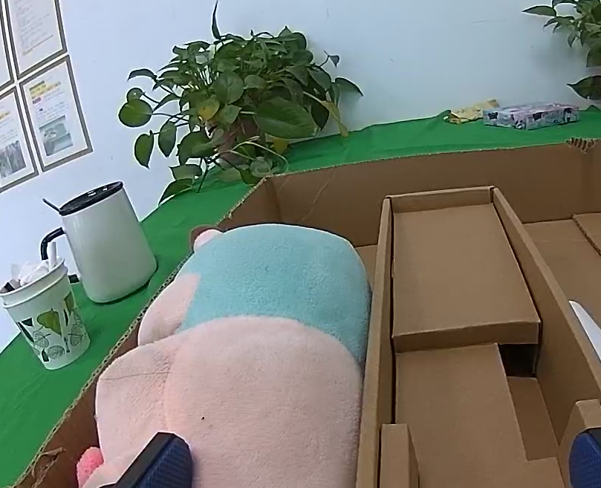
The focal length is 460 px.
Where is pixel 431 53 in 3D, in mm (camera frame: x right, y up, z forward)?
(252, 399, 855)

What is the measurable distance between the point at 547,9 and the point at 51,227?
131.5 centimetres

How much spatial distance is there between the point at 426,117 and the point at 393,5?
0.253 meters

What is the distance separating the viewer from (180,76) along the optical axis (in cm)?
76.8

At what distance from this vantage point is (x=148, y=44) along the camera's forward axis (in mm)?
919

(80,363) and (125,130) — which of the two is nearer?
(80,363)

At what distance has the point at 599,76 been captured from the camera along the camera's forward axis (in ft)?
2.613

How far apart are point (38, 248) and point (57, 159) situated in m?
0.283

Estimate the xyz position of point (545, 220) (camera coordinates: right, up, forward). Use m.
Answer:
(0.233, 0.028, 0.393)

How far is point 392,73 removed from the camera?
2.899 feet

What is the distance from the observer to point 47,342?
1.127 ft

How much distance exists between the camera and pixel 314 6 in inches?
33.37

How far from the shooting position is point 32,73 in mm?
974

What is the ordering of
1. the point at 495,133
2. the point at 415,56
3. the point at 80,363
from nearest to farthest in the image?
the point at 80,363 → the point at 495,133 → the point at 415,56

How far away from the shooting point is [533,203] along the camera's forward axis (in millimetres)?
391

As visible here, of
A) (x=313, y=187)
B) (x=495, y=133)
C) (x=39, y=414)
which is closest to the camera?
(x=39, y=414)

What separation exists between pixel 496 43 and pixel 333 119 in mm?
380

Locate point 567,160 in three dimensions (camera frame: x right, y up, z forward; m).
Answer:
(0.246, 0.086, 0.371)

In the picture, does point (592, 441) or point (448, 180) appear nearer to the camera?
point (592, 441)

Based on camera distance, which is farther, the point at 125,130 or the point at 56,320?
the point at 125,130

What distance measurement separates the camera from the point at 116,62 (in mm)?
941

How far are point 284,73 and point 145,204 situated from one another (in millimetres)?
500

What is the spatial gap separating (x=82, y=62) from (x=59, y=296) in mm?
842
